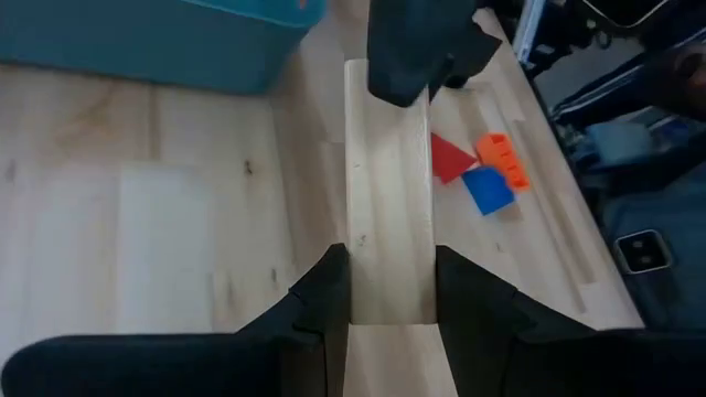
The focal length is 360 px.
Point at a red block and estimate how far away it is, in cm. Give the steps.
Location: (452, 161)
Edge pixels: (436, 176), (455, 146)
Size in the image = √((455 - 436)² + (176 - 146)²) = 36 px
Actual size ≈ 3.4 cm
Distance from the camera = focal length × actual size / size in the image = 360 × 3.4 / 36 = 34.0 cm
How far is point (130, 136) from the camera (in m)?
0.210
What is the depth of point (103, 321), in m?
0.168
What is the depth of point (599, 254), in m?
0.423
